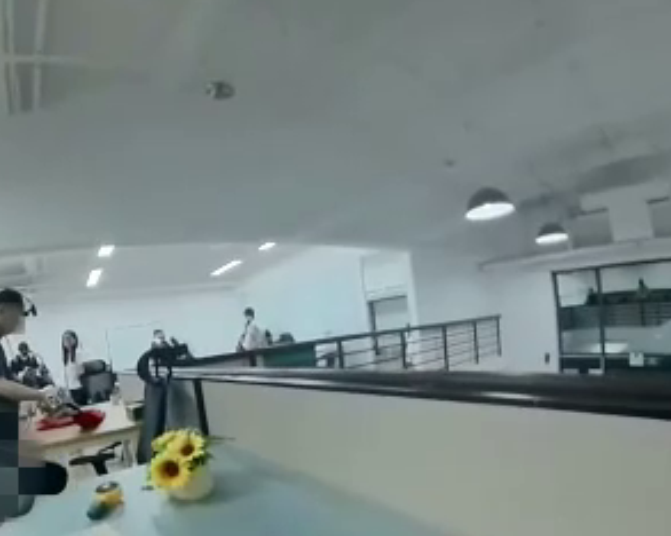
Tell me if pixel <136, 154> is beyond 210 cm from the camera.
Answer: yes
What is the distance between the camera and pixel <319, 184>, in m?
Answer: About 4.223 m from the camera.
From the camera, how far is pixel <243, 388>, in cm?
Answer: Estimated at 98.4 cm.
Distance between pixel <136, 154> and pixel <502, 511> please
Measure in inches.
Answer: roughly 133.9 in
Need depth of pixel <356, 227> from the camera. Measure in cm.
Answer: Roughly 468.7 cm.
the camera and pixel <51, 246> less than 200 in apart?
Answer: yes
